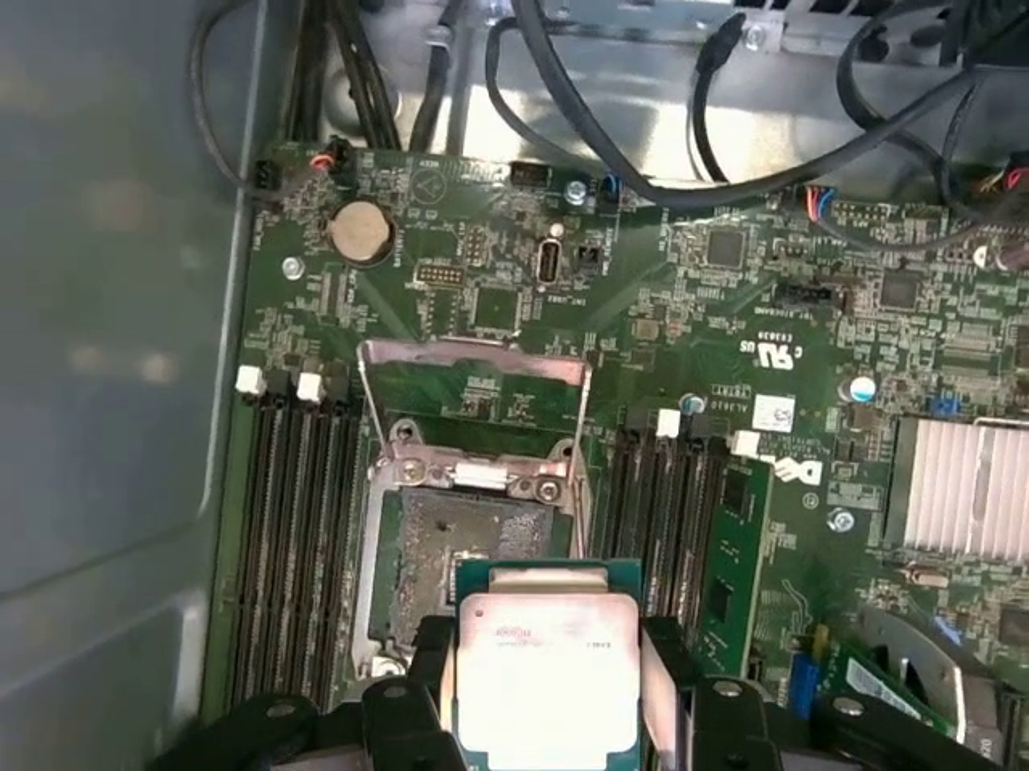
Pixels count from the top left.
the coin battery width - 0.022 m
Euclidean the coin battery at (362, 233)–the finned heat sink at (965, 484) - 0.212 m
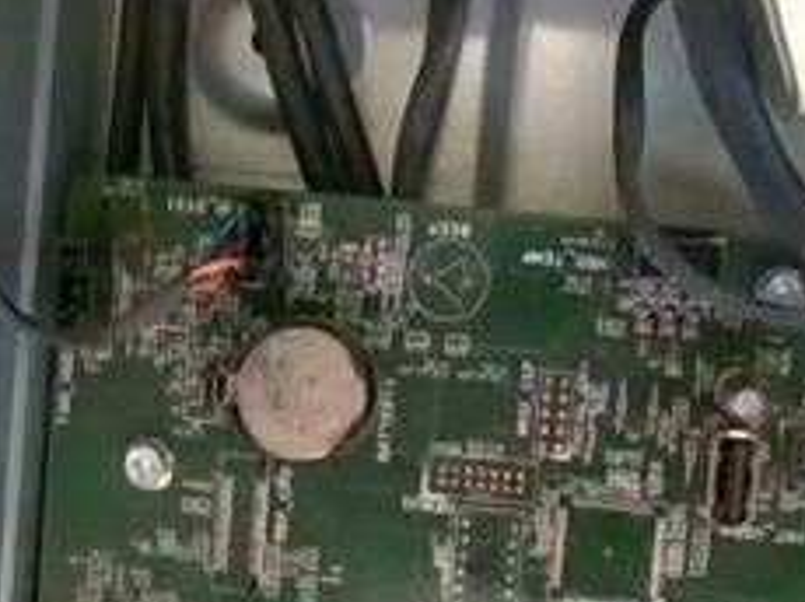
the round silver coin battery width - 0.021 m
